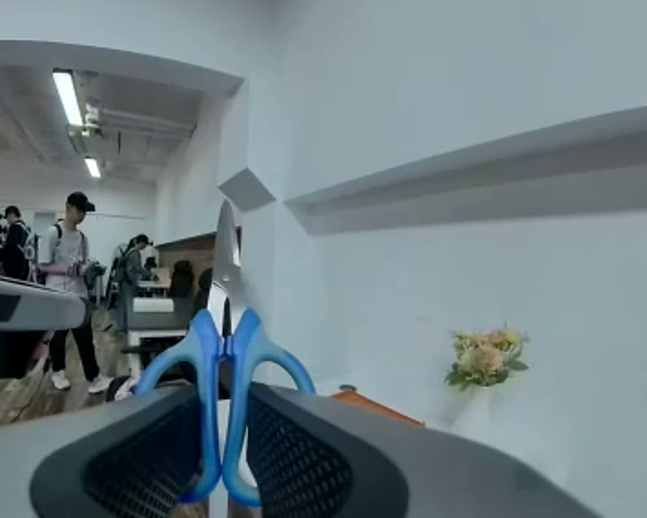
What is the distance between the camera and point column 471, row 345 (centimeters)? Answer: ~63.3 cm
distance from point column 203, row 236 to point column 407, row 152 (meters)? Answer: ~2.140 m
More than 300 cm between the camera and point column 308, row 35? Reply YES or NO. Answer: NO
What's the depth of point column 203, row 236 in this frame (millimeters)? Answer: ~2423 mm
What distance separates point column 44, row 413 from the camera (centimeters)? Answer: ~112.3 cm
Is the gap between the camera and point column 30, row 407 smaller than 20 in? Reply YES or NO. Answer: NO
